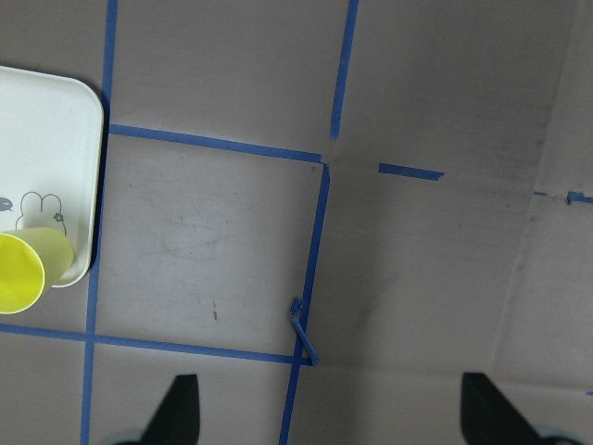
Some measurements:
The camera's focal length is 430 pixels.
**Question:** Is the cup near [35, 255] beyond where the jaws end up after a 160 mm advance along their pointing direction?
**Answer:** Yes.

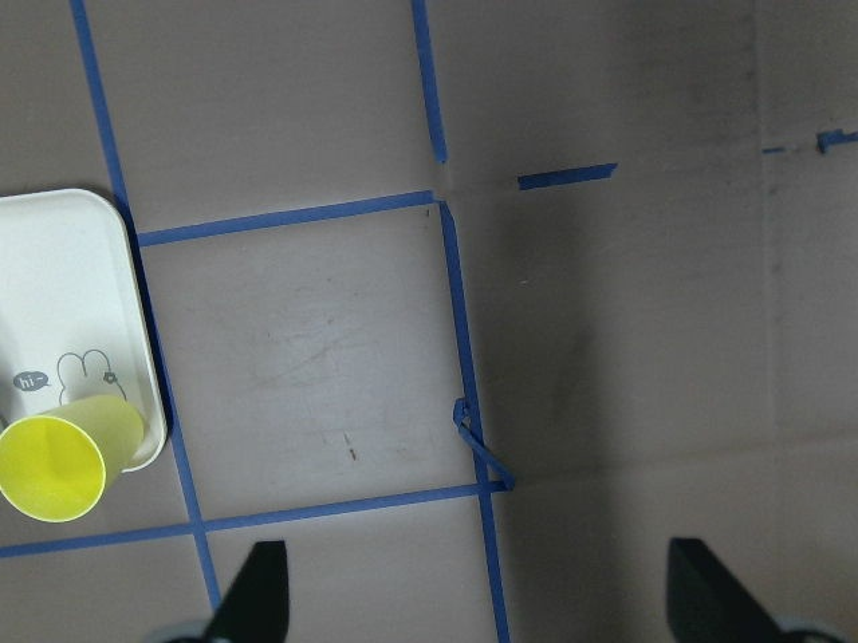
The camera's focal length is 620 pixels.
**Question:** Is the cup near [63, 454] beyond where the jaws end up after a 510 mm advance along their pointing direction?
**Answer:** No.

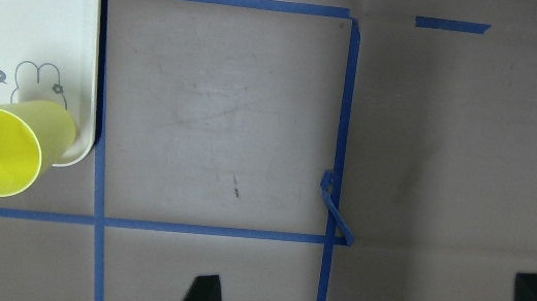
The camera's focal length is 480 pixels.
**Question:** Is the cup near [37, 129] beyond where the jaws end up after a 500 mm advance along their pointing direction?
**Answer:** No.

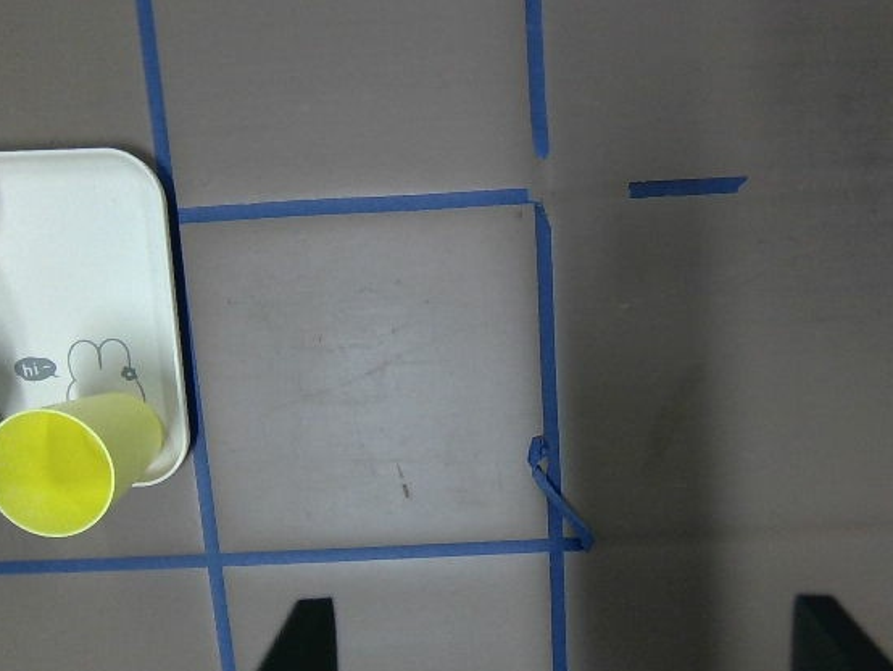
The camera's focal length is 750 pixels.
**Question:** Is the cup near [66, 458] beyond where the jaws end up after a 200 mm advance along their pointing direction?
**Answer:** Yes.

